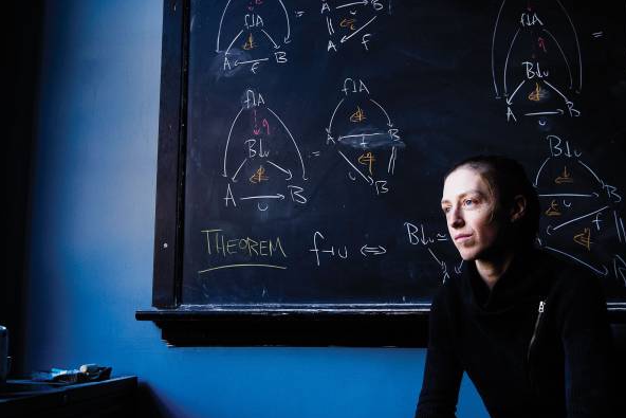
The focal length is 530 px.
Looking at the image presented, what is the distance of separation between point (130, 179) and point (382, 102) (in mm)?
1050

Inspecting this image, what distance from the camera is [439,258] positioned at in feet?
6.17

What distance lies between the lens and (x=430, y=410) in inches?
51.5

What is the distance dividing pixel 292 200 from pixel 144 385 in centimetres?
91

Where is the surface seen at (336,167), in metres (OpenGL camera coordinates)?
(0.09, 0.15, -2.01)

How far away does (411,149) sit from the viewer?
1984 millimetres

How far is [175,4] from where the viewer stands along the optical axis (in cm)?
225

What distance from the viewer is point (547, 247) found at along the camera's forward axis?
6.03 feet

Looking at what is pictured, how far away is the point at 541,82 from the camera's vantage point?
196 cm

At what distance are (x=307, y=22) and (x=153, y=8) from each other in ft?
2.23

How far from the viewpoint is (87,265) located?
2.11m

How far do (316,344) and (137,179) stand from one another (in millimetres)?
983

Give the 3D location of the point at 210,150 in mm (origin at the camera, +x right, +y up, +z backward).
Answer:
(-403, 228, -2111)

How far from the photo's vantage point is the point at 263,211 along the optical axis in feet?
6.64

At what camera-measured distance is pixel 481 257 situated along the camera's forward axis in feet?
4.23

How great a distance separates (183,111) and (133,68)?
1.04 ft

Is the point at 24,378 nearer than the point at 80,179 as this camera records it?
Yes

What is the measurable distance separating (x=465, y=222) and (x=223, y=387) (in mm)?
1153

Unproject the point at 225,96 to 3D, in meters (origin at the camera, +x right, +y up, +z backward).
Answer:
(-0.35, 0.44, -2.14)
